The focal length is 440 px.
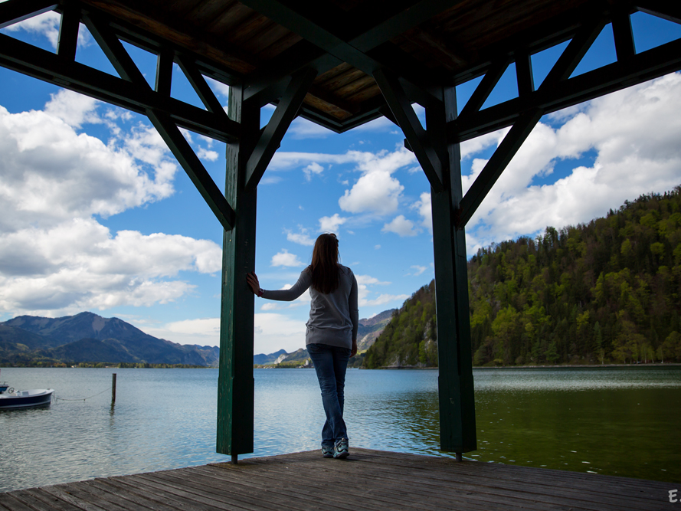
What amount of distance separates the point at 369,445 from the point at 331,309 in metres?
9.36

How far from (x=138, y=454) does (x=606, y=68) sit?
13426 mm

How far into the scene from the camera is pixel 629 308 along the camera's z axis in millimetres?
79173

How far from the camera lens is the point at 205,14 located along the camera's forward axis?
122 inches

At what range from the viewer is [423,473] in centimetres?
276

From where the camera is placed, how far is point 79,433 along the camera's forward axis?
15.6m

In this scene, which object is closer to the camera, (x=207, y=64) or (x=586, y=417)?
(x=207, y=64)

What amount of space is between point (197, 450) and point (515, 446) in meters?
8.38

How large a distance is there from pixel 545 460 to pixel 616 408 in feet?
34.5

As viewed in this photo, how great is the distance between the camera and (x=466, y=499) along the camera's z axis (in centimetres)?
215

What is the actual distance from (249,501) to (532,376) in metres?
54.4

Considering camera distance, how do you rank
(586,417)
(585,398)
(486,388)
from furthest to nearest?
(486,388) > (585,398) > (586,417)

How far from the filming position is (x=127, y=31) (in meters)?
3.07

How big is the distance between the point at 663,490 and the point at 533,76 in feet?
9.20

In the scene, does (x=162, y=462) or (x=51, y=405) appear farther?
(x=51, y=405)

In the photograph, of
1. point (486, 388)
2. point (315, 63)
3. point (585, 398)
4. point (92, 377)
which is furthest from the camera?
point (92, 377)

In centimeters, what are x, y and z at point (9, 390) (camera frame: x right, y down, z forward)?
(-1621, 659, 2147)

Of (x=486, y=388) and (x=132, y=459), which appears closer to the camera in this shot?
(x=132, y=459)

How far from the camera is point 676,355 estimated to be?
6912 centimetres

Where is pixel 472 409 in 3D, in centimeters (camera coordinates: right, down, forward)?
(101, 118, 342)

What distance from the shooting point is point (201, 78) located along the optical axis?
352cm

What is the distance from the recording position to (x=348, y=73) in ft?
12.7

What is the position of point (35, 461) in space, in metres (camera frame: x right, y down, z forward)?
(-7.80, 5.26, 11.23)
